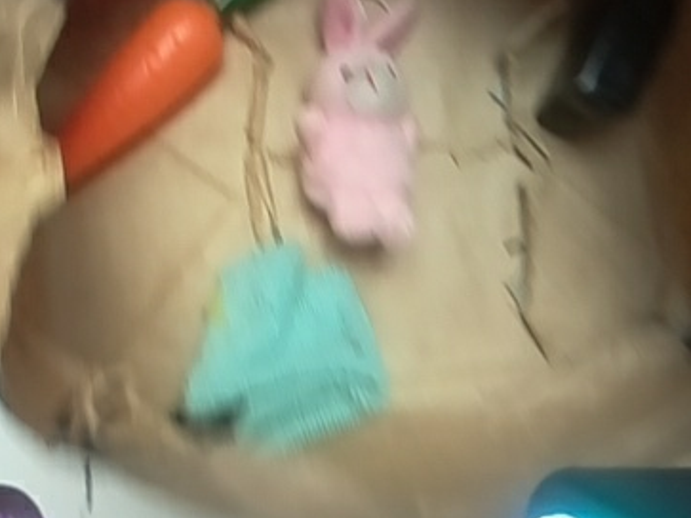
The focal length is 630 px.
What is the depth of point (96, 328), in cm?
24.2
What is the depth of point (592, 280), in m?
0.251
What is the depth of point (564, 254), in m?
0.252
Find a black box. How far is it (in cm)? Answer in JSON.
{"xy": [610, 37], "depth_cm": 21.0}
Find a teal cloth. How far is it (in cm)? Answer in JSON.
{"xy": [284, 349], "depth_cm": 23.5}
